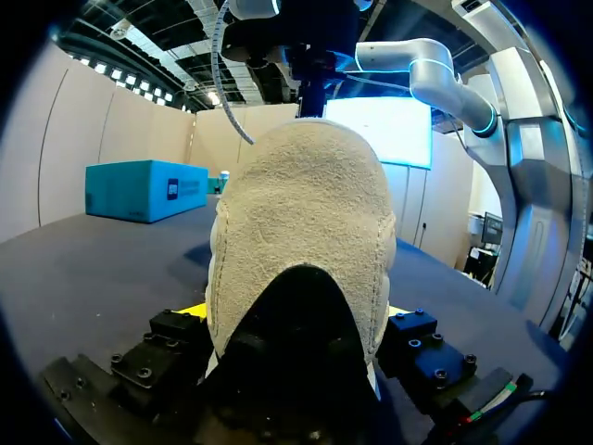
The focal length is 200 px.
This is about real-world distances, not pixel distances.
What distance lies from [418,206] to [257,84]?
446.3 centimetres

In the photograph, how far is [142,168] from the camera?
31.5cm

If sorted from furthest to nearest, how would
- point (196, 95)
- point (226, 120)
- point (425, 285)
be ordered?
point (196, 95) > point (226, 120) > point (425, 285)

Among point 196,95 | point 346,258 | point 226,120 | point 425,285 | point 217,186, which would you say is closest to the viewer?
point 346,258

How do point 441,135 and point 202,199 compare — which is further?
point 441,135

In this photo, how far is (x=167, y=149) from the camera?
2.088 m

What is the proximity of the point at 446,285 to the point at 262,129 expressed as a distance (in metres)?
2.436

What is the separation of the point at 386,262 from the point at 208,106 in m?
6.194

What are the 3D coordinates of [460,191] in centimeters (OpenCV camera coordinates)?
(221.0, -47.2, 188.4)

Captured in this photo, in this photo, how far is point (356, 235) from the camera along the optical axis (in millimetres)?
76

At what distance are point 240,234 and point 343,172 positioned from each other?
1.98 inches

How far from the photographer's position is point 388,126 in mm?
1404

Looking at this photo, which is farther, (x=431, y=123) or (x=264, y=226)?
(x=431, y=123)

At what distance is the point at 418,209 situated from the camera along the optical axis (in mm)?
2063

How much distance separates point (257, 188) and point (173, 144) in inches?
114.44

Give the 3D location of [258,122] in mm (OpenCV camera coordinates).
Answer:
(-466, -1309, 2193)

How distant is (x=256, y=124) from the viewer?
2.205 meters

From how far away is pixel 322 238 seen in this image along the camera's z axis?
0.244 feet

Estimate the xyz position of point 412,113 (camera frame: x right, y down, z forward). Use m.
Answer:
(1.008, -0.970, 1.248)

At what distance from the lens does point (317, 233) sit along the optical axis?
75 millimetres

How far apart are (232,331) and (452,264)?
3.072 meters

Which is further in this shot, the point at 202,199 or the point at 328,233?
the point at 202,199

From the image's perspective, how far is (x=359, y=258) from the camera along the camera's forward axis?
0.243ft
